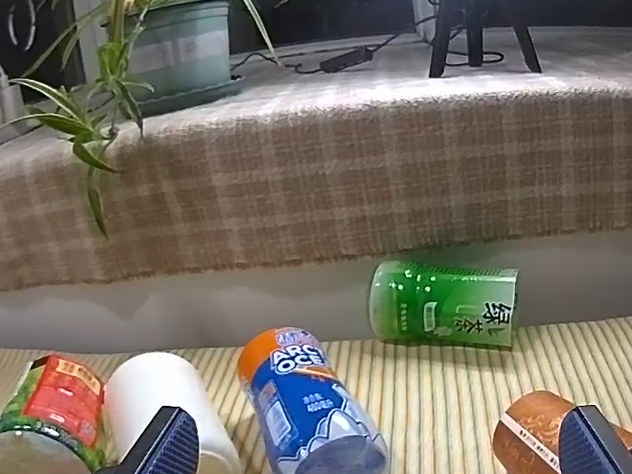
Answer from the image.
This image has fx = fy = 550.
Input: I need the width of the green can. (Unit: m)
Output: about 0.060 m
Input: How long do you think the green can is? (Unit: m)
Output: about 0.113 m
